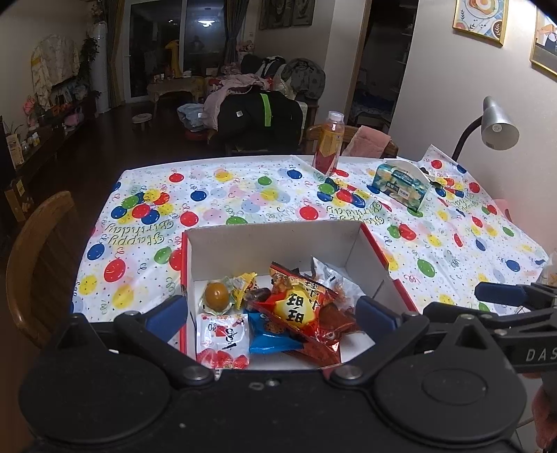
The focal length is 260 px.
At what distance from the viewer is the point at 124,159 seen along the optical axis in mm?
2180

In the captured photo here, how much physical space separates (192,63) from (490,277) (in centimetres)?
515.9

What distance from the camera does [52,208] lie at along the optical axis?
49.6cm

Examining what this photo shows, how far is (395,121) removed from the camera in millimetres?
1290

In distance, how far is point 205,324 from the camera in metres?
0.319

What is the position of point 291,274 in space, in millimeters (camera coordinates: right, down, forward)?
(25, 51, 345)

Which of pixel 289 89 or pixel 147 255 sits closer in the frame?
pixel 147 255

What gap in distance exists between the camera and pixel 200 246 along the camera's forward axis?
1.208 feet

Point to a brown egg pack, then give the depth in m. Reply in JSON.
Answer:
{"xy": [217, 294], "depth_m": 0.363}

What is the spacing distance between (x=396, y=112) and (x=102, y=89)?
454.0cm

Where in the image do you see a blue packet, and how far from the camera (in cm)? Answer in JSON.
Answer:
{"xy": [272, 340], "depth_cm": 31.1}

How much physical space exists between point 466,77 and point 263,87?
5.577 ft

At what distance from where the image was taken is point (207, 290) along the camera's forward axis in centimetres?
37.0

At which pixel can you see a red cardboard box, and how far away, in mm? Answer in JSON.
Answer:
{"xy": [244, 244], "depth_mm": 385}

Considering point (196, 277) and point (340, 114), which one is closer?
point (196, 277)

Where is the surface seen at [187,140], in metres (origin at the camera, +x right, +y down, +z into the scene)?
(-0.927, -1.042, 2.555)

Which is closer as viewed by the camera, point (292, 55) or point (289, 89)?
point (289, 89)

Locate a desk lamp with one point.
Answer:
(494, 127)

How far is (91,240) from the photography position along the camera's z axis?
438mm

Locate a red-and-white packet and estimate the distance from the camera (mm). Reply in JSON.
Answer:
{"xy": [223, 340], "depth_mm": 308}

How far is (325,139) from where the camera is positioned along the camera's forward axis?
663 mm

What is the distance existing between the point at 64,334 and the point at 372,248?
1.252 feet
